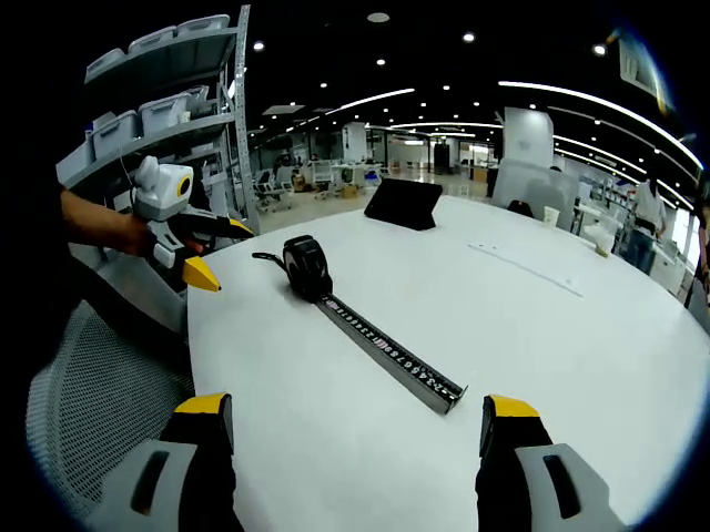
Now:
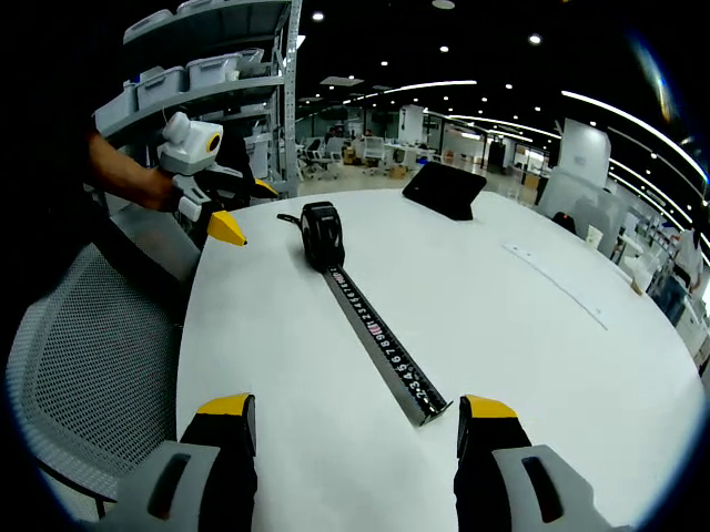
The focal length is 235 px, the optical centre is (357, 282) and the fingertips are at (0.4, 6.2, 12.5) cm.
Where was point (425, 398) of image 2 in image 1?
[443, 390]
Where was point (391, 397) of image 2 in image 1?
[412, 398]
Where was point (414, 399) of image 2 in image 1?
[434, 393]
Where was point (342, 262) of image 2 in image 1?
[331, 289]
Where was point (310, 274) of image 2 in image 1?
[303, 306]
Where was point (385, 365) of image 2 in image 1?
[400, 372]
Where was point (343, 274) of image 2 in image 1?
[335, 300]
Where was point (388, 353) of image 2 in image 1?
[400, 361]
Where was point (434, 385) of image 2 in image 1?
[447, 377]
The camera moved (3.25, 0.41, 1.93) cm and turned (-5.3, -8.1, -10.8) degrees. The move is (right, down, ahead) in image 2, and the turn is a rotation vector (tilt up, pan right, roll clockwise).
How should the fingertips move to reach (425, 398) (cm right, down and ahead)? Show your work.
Match in image 1: (443, 390)
Lens distortion: significant, but it mostly cancels in the depth
Without the rotation = (443, 390) rotated by (5.3, 8.1, 10.8) degrees = (458, 387)
Disparity in x = 458 - 425 = 33 px
Pixels from centre = 458 - 357 = 101 px
Depth = (focal length × move right - pixels from centre × move ahead) / disparity = (235 × 3.25 - 101 × 1.93) / 33 = (763.75 - 194.93) / 33 = 568.82 / 33 = 17.2 cm
Right of the camera ≈ 5.6 cm
Down from the camera ≈ 9.6 cm
From the fingertips = (right, down, depth) - fingertips = (5.6, 9.6, 17.2) - (0.4, 6.2, 12.5) = (5.2, 3.4, 4.7) cm
Between the fingers? no
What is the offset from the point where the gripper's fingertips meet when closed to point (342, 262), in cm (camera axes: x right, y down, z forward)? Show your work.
Match in image 1: (331, 289)
Lens distortion: small
Without the rotation = (331, 289) rotated by (5.3, 8.1, 10.8) degrees = (365, 265)
Disparity in x = 365 - 342 = 23 px
Pixels from centre = 365 - 357 = 8 px
Depth = (focal length × move right - pixels from centre × move ahead) / disparity = (235 × 3.25 - 8 × 1.93) / 23 = (763.75 - 15.44) / 23 = 748.31 / 23 = 32.5 cm
Right of the camera ≈ -2.2 cm
Down from the camera ≈ -2.9 cm
From the fingertips = (right, down, depth) - fingertips = (-2.2, -2.9, 32.5) - (0.4, 6.2, 12.5) = (-2.6, -9.1, 20.0) cm
Between the fingers? no
